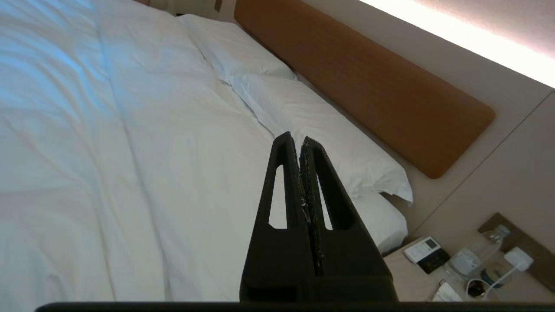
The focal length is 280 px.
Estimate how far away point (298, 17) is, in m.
1.510
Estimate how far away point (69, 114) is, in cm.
73.9
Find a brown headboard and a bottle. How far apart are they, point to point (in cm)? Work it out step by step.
Brown headboard: pixel (426, 118), depth ≈ 103.8 cm
Bottle: pixel (465, 262), depth ≈ 93.3 cm
Difference in the image plane ≈ 50.7 cm
Depth difference = 103.8 - 93.3 = 10.5 cm
Straight-line distance = √(difference in the image plane² + depth difference²) = √(50.7² + 10.5²) = 51.8 cm
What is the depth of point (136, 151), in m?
0.707
